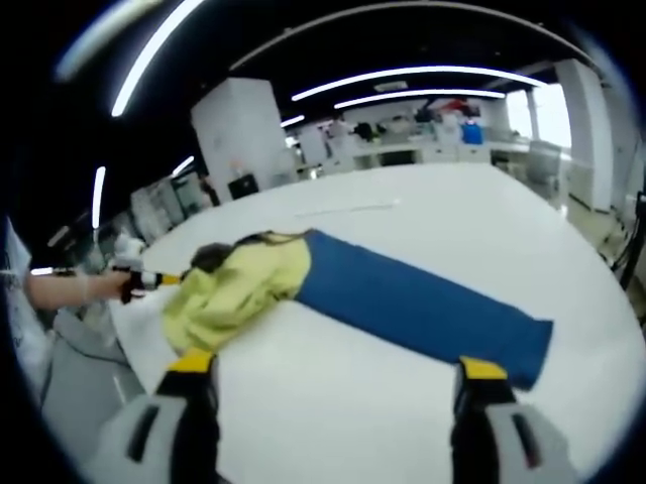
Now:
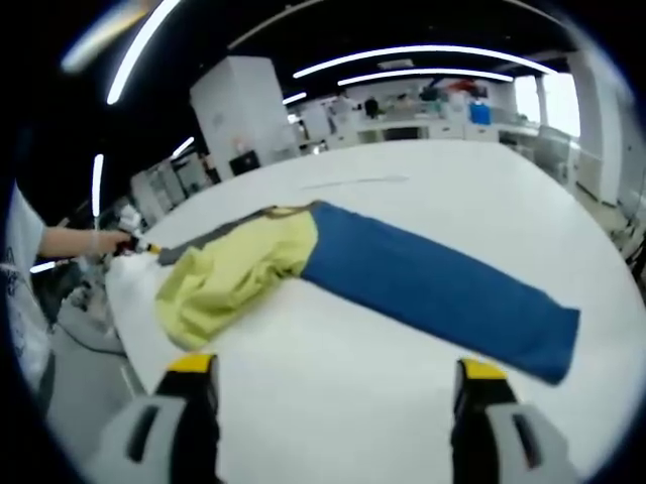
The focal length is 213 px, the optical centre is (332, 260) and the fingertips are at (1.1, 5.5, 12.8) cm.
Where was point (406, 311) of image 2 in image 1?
[389, 330]
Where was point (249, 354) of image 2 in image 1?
[250, 369]
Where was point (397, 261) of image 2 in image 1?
[381, 286]
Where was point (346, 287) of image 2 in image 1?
[338, 310]
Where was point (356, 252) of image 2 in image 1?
[345, 278]
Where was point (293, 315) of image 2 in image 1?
[289, 334]
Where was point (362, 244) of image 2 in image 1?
[351, 271]
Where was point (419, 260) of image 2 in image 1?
[401, 285]
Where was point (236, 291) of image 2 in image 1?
[237, 311]
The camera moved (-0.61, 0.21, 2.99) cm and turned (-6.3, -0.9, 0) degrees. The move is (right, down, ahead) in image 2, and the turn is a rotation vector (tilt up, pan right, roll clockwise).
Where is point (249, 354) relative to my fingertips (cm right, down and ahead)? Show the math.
Same point in image 1: (250, 369)
Lens distortion: too large to triangulate
Depth ≈ 18.0 cm
Right of the camera ≈ -8.0 cm
Down from the camera ≈ 9.1 cm
From the fingertips = (right, down, depth) − fingertips = (-8.0, 9.1, 18.0) − (1.1, 5.5, 12.8) = (-9.1, 3.6, 5.2) cm
Between the fingers? no
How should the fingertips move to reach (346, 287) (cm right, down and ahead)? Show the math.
Same point in image 1: (338, 310)
Lens distortion: small
With the camera's turn undone = (338, 310) rotated by (6.3, 0.9, 0) degrees = (341, 286)
Shift in x = 341 − 346 = -5 px, too small to triangulate
Depth ≈ 21.9 cm
Right of the camera = (x − centre x) × depth ÷ focal length = (346 − 332) × 21.9 ÷ 213 = 1.4 cm
Down from the camera = (y − centre y) × depth ÷ focal length = (287 − 260) × 21.9 ÷ 213 = 2.8 cm
From the fingertips = (right, down, depth) − fingertips = (1.4, 2.8, 21.9) − (1.1, 5.5, 12.8) = (0.3, -2.7, 9.1) cm
Between the fingers? no
